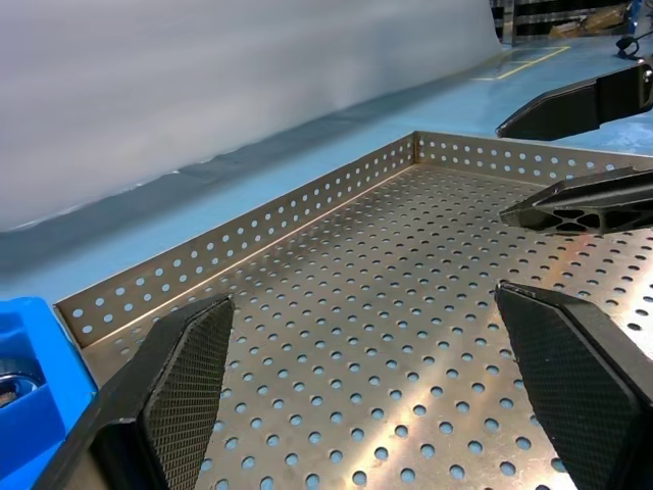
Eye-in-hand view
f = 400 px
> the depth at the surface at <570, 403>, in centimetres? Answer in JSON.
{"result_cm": 7.3}
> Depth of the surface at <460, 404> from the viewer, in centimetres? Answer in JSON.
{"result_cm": 19.9}
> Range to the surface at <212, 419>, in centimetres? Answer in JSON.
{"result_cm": 8.5}
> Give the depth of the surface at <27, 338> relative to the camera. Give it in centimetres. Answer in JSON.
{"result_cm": 20.9}
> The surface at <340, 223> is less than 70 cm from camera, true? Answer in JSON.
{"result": true}
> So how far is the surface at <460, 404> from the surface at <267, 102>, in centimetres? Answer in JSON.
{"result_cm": 58.4}
